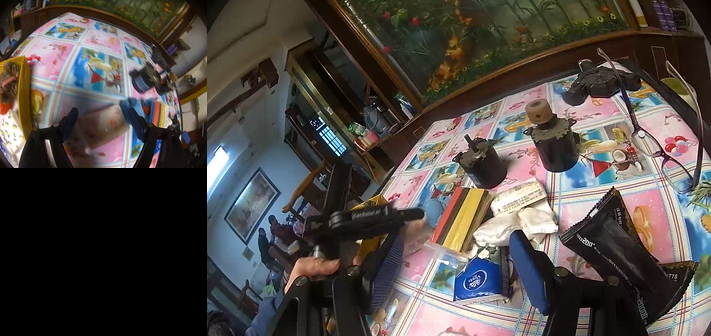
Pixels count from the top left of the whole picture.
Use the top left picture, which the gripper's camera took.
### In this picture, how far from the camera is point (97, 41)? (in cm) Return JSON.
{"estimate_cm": 24.1}

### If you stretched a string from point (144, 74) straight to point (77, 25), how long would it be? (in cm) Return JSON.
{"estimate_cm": 32.7}

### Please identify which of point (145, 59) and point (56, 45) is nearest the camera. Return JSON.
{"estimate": "point (56, 45)"}

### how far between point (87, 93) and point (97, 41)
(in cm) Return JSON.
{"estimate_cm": 19.2}

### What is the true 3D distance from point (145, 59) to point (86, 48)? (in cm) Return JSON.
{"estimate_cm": 27.0}

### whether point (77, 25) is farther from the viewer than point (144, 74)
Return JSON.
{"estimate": true}

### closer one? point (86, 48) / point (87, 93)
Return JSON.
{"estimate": "point (87, 93)"}

